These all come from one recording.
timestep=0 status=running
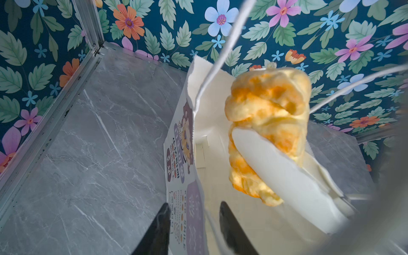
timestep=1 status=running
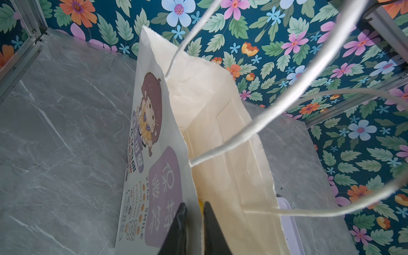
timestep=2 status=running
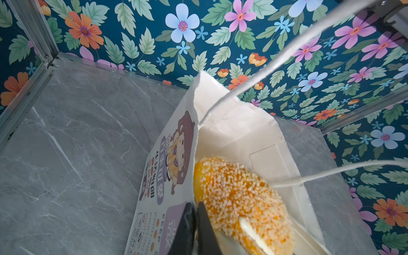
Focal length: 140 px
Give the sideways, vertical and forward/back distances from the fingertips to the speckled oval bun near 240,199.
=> 32 millimetres right; 1 millimetre up; 8 millimetres forward
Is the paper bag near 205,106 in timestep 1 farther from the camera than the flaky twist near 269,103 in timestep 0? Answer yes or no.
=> yes
